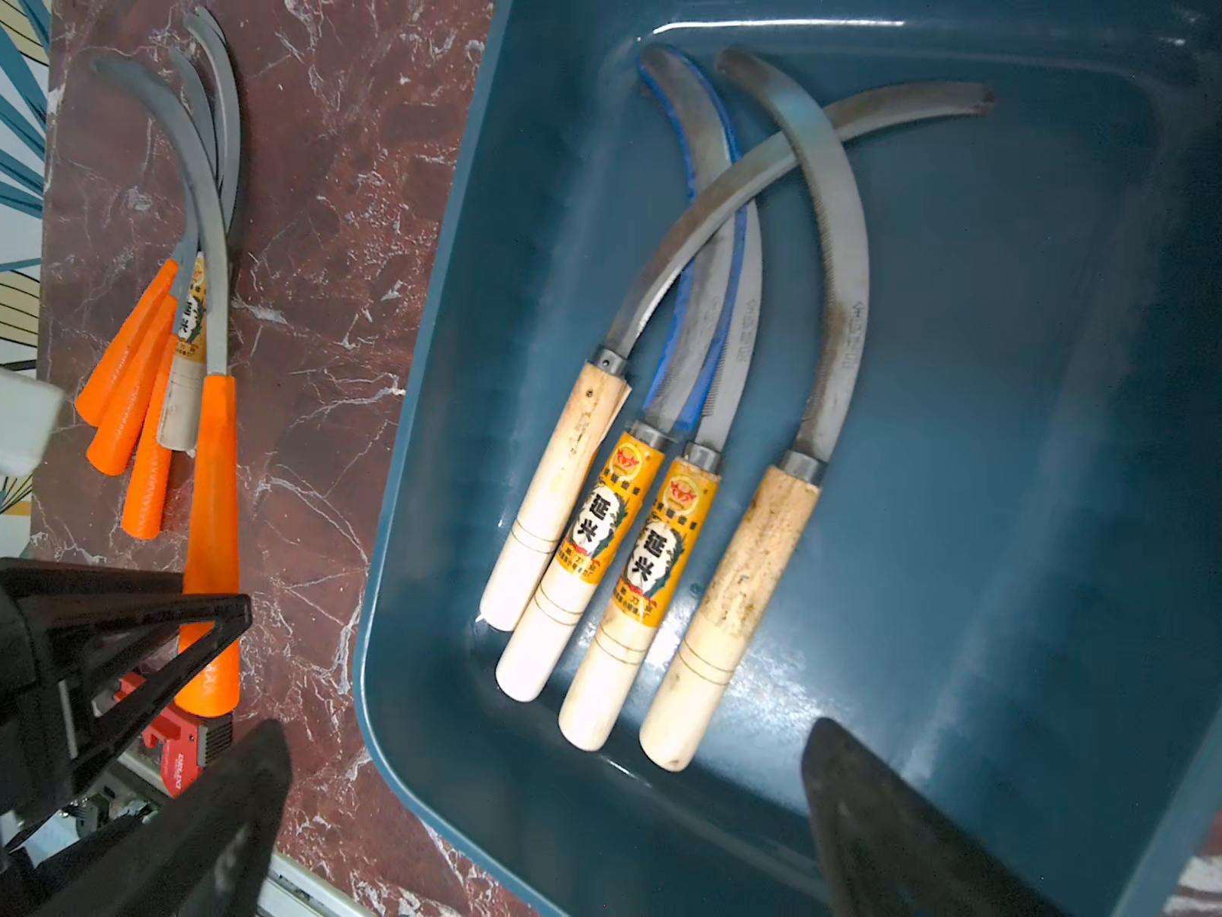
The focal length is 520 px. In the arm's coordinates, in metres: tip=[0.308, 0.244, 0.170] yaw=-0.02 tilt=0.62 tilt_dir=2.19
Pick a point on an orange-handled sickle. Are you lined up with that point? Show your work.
Orange-handled sickle: at (154, 460)
Going straight down, the gripper lands at: (667, 590)
Gap right in the picture ≈ -0.369 m
Gap up in the picture ≈ 0.049 m
Picture right, in the arm's axes = (cos(yaw), sin(yaw)) = (cos(-0.02), sin(-0.02)) = (1.000, -0.020)
Picture up, in the arm's axes = (-sin(yaw), cos(yaw)) = (0.020, 1.000)
Move = gap right × picture right + gap up × picture up = -0.369 × (1.000, -0.020) + 0.049 × (0.020, 1.000) = (-0.368, 0.056) m
New position = tip + move = (0.308, 0.244) + (-0.368, 0.056) = (-0.060, 0.300) m
Length of the move = √((-0.368)² + 0.056²) = 0.372 m
Lined up (within 0.02 m)? 0.372 ≥ 0.02, so no
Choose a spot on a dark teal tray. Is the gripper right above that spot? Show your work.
Dark teal tray: at (1025, 613)
Going straight down, the gripper lands at: (667, 590)
Gap right in the picture ≈ 0.124 m
Gap up in the picture ≈ 0.000 m
Picture right, in the arm's axes = (cos(yaw), sin(yaw)) = (cos(-0.02), sin(-0.02)) = (1.000, -0.020)
Picture up, in the arm's axes = (-sin(yaw), cos(yaw)) = (0.020, 1.000)
Move = gap right × picture right + gap up × picture up = 0.124 × (1.000, -0.020) + 0.000 × (0.020, 1.000) = (0.124, -0.002) m
New position = tip + move = (0.308, 0.244) + (0.124, -0.002) = (0.432, 0.242) m
Length of the move = √(0.124² + (-0.002)²) = 0.124 m
Lined up (within 0.02 m)? 0.124 ≥ 0.02, so no
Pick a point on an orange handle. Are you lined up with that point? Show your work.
Orange handle: at (124, 345)
Going straight down, the gripper lands at: (667, 590)
Gap right in the picture ≈ -0.398 m
Gap up in the picture ≈ 0.128 m
Picture right, in the arm's axes = (cos(yaw), sin(yaw)) = (cos(-0.02), sin(-0.02)) = (1.000, -0.020)
Picture up, in the arm's axes = (-sin(yaw), cos(yaw)) = (0.020, 1.000)
Move = gap right × picture right + gap up × picture up = -0.398 × (1.000, -0.020) + 0.128 × (0.020, 1.000) = (-0.395, 0.136) m
New position = tip + move = (0.308, 0.244) + (-0.395, 0.136) = (-0.087, 0.380) m
Length of the move = √((-0.395)² + 0.136²) = 0.418 m
Lined up (within 0.02 m)? 0.418 ≥ 0.02, so no
